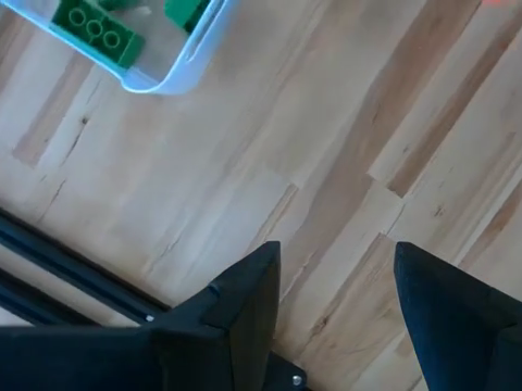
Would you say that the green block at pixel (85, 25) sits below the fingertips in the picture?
No.
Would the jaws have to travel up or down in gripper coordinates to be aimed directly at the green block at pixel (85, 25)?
Up.
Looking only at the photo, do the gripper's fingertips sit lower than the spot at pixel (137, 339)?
No.
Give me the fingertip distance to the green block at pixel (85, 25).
0.320 meters.
